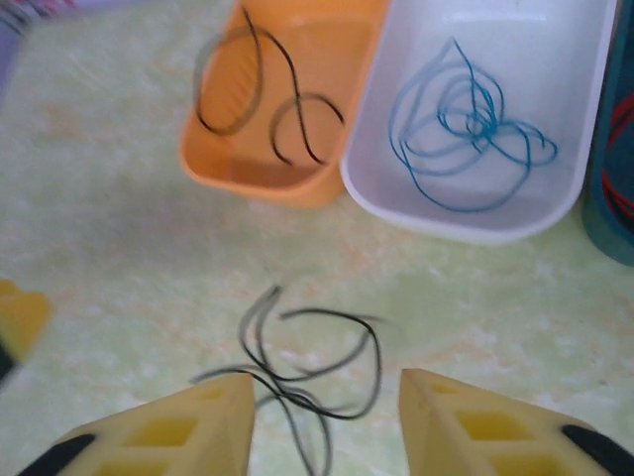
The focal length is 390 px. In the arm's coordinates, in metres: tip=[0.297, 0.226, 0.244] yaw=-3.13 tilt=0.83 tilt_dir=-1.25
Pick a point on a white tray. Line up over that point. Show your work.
White tray: at (545, 49)
Going straight down, the gripper lands at: (421, 378)
Error right in the picture ≈ 0.136 m
Error up in the picture ≈ 0.267 m
Picture right, in the arm's axes = (cos(yaw), sin(yaw)) = (cos(-3.13), sin(-3.13)) = (-1.000, -0.012)
Picture up, in the arm's axes = (-sin(yaw), cos(yaw)) = (0.012, -1.000)
Move = error right × picture right + error up × picture up = 0.136 × (-1.000, -0.012) + 0.267 × (0.012, -1.000) = (-0.133, -0.269) m
New position = tip + move = (0.297, 0.226) + (-0.133, -0.269) = (0.164, -0.043) m
Distance to move = √((-0.133)² + (-0.269)²) = 0.300 m
Lined up already (within 0.02 m)? 0.300 ≥ 0.02, so no
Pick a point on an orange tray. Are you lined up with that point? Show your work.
Orange tray: at (248, 104)
Going straight down, the gripper lands at: (421, 378)
Error right in the picture ≈ -0.151 m
Error up in the picture ≈ 0.281 m
Picture right, in the arm's axes = (cos(yaw), sin(yaw)) = (cos(-3.13), sin(-3.13)) = (-1.000, -0.012)
Picture up, in the arm's axes = (-sin(yaw), cos(yaw)) = (0.012, -1.000)
Move = error right × picture right + error up × picture up = -0.151 × (-1.000, -0.012) + 0.281 × (0.012, -1.000) = (0.154, -0.279) m
New position = tip + move = (0.297, 0.226) + (0.154, -0.279) = (0.451, -0.053) m
Distance to move = √(0.154² + (-0.279)²) = 0.319 m
Lined up (within 0.02 m)? 0.319 ≥ 0.02, so no
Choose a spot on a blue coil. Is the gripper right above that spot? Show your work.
Blue coil: at (478, 124)
Going straight down, the gripper lands at: (421, 378)
Error right in the picture ≈ 0.072 m
Error up in the picture ≈ 0.207 m
Picture right, in the arm's axes = (cos(yaw), sin(yaw)) = (cos(-3.13), sin(-3.13)) = (-1.000, -0.012)
Picture up, in the arm's axes = (-sin(yaw), cos(yaw)) = (0.012, -1.000)
Move = error right × picture right + error up × picture up = 0.072 × (-1.000, -0.012) + 0.207 × (0.012, -1.000) = (-0.070, -0.208) m
New position = tip + move = (0.297, 0.226) + (-0.070, -0.208) = (0.227, 0.018) m
Distance to move = √((-0.070)² + (-0.208)²) = 0.219 m
Lined up (within 0.02 m)? 0.219 ≥ 0.02, so no
